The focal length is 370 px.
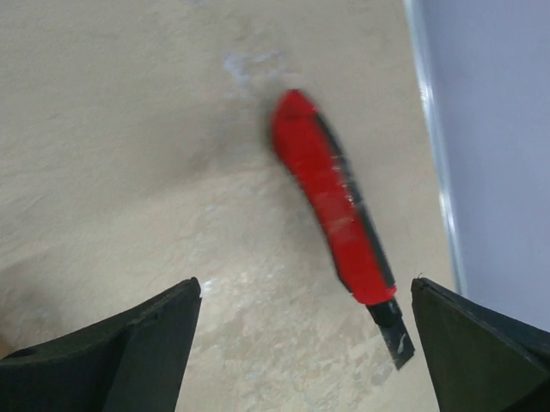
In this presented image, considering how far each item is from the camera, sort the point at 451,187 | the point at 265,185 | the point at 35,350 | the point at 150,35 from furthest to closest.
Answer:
the point at 451,187 > the point at 265,185 > the point at 150,35 > the point at 35,350

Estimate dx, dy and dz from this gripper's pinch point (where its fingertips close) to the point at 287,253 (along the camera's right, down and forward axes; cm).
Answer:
(-0.3, 0.6, 12.0)

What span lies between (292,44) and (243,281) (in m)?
0.162

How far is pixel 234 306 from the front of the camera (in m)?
0.255

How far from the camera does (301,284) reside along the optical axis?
0.275 metres

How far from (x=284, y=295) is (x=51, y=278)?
142 mm

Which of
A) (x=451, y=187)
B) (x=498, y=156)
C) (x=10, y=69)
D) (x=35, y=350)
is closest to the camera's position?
(x=35, y=350)

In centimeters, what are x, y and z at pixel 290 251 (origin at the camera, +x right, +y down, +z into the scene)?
(1.1, 3.3, 26.8)

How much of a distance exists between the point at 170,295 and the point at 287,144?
0.478 feet

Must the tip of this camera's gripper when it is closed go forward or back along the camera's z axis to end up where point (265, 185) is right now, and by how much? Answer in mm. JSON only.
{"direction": "forward", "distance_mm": 106}

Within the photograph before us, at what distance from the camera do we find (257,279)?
0.852 ft

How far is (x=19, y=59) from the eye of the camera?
0.192 m

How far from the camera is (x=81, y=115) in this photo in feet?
0.673

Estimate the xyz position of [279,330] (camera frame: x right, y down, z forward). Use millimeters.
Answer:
(4, 91, 273)

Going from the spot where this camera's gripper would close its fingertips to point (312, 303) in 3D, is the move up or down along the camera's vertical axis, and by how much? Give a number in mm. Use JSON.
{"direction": "down", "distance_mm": 46}

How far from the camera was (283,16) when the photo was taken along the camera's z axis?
0.243m

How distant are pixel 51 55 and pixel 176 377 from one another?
17.0 cm

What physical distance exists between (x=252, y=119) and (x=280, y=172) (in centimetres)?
4.0

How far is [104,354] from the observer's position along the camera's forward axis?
8.2 cm

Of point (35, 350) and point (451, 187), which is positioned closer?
point (35, 350)

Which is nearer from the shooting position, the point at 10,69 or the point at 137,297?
the point at 10,69

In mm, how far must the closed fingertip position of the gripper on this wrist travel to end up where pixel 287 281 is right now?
126

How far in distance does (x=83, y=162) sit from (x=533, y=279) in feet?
1.241

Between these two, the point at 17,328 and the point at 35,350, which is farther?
the point at 17,328

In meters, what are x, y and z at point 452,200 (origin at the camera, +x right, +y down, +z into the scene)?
(0.174, -0.006, 0.351)

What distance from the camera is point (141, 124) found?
0.218 meters

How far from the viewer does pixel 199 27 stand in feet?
0.734
